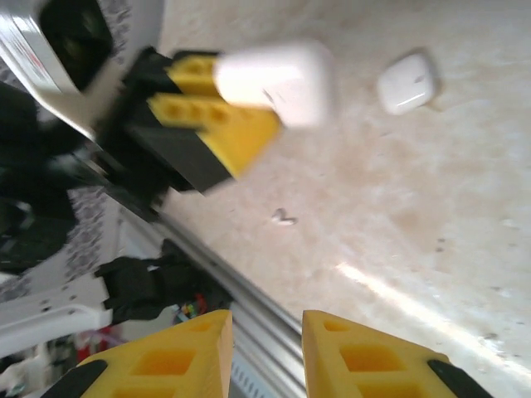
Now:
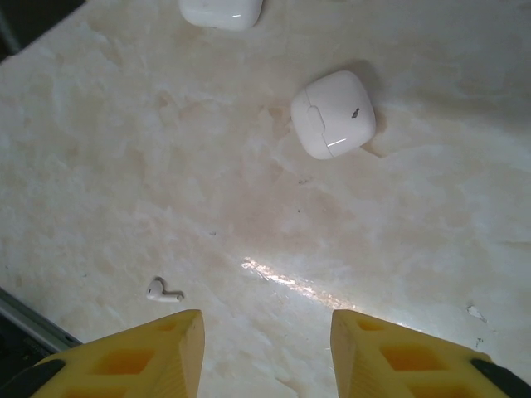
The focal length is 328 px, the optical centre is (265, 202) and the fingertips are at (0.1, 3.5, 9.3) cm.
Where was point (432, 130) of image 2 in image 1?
[479, 89]
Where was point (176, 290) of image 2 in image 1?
[291, 217]
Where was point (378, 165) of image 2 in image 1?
[438, 117]
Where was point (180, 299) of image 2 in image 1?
[293, 223]
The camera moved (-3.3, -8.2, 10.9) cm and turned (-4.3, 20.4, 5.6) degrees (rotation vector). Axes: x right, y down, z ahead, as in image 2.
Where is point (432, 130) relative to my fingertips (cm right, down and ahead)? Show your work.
Same point in image 1: (479, 89)
Lens distortion: small
Without the rotation = (479, 89) rotated by (4.3, -20.4, -5.6) degrees = (332, 66)
Shift in x = 332 - 432 = -100 px
Pixels from centre = 332 - 265 = 67 px
Depth = (focal length * move right - pixels from centre * move ahead) / shift = (328 * (-3.3) - 67 * 10.9) / (-100) = (-1082.4 - 730.3) / (-100) = -1812.7 / (-100) = 18.1 cm
Right of the camera = (x - centre x) * depth / focal length = (432 - 265) * 18.1 / 328 = 9.2 cm
Down from the camera = (y - centre y) * depth / focal length = (130 - 202) * 18.1 / 328 = -4.0 cm
Offset = (right, down, depth) - fingertips = (9.2, -4.0, 18.1) - (0.1, 3.5, 9.3) = (9.1, -7.5, 8.8) cm
Between the fingers? no
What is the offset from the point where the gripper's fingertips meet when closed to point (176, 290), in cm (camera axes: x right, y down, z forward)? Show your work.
Same point in image 1: (291, 217)
Lens distortion: small
Without the rotation = (291, 217) rotated by (4.3, -20.4, -5.6) degrees = (172, 195)
Shift in y = 195 - 290 = -95 px
Pixels from centre = 195 - 202 = -7 px
Depth = (focal length * move down - pixels from centre * move ahead) / shift = (328 * (-8.2) - (-7) * 10.9) / (-95) = (-2689.6 - (-76.3)) / (-95) = -2613.3 / (-95) = 27.5 cm
Right of the camera = (x - centre x) * depth / focal length = (176 - 265) * 27.5 / 328 = -7.5 cm
Down from the camera = (y - centre y) * depth / focal length = (290 - 202) * 27.5 / 328 = 7.4 cm
Offset = (right, down, depth) - fingertips = (-7.5, 7.4, 27.5) - (0.1, 3.5, 9.3) = (-7.6, 3.9, 18.2) cm
Between the fingers? no
